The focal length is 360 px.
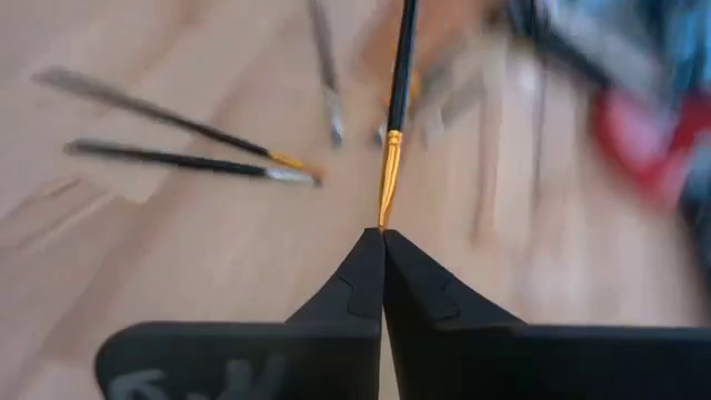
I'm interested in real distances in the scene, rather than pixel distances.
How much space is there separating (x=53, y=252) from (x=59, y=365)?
0.051 meters

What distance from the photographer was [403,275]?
75 millimetres

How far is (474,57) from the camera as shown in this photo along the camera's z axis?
1.271 feet

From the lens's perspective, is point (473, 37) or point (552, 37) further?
point (552, 37)

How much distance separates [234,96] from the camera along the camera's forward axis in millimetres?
244

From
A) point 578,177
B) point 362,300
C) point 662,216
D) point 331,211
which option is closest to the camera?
point 362,300

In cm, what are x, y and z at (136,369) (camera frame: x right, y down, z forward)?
(-2.2, 1.7, 3.6)

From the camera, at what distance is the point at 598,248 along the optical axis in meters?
0.340

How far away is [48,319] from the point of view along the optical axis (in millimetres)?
157

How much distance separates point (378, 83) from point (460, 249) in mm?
154

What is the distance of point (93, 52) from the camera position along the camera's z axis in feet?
0.709

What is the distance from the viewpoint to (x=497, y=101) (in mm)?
371

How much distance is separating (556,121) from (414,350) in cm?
41.8

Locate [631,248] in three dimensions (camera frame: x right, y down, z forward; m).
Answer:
(0.284, 0.047, 0.363)

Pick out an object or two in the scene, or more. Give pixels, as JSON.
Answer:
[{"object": "thin dark-handled paintbrush", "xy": [399, 101]}]

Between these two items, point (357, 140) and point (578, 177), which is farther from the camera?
point (578, 177)

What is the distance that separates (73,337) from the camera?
0.520 ft

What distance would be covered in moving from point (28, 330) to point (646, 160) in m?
0.549
